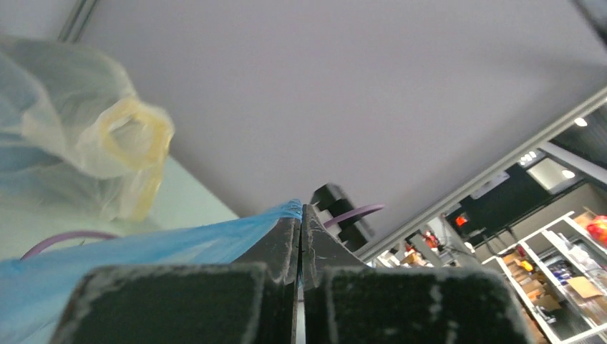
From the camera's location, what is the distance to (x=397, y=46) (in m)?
0.732

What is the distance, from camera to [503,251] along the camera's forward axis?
13.157 feet

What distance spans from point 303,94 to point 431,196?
45.0cm

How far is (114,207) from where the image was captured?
55.5 cm

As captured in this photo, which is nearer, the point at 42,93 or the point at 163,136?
the point at 42,93

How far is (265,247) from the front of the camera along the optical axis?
0.293 ft

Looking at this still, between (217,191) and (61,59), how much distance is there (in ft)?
1.656

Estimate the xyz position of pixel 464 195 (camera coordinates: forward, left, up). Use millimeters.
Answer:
(820, -428, -59)

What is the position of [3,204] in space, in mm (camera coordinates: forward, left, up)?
(497, 490, -51)

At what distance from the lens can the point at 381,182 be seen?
2.820ft

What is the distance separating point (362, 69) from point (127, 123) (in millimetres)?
534

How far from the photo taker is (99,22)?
0.802m

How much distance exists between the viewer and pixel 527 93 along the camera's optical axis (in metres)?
0.729

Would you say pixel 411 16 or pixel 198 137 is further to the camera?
pixel 198 137

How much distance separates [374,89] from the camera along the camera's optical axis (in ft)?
2.534

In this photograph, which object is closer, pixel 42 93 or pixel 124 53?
pixel 42 93

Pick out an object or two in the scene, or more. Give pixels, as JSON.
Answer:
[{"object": "pinched film", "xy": [214, 241]}]

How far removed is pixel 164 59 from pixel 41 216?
482 mm
